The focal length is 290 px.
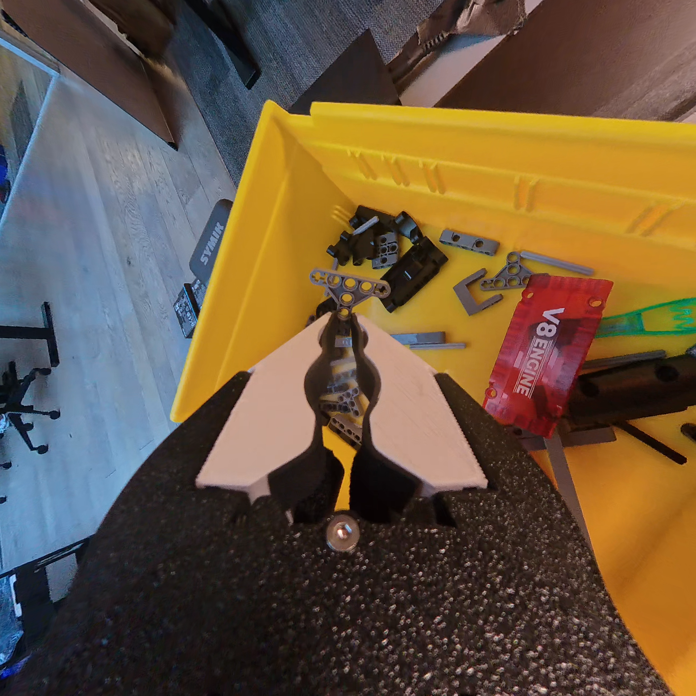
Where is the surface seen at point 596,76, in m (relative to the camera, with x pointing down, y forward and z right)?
(-0.161, 0.173, 0.147)

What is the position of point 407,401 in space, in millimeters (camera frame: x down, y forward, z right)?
(16, 85, 17)

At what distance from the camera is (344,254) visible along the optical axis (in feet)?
0.79

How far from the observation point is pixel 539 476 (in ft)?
0.22

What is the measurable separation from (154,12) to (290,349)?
7.688 feet

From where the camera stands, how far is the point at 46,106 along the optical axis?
2535mm

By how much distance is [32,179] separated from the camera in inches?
107.07

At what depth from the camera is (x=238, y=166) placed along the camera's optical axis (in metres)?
1.29

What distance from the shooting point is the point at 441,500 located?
62 millimetres

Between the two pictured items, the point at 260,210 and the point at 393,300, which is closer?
the point at 260,210

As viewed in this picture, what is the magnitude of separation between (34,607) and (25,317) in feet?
8.16

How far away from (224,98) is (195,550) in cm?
184.3

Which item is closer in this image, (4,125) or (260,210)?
(260,210)

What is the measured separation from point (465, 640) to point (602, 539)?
0.19 meters

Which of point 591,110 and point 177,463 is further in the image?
point 591,110

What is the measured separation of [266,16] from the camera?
1.23 metres

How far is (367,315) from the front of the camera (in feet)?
0.79
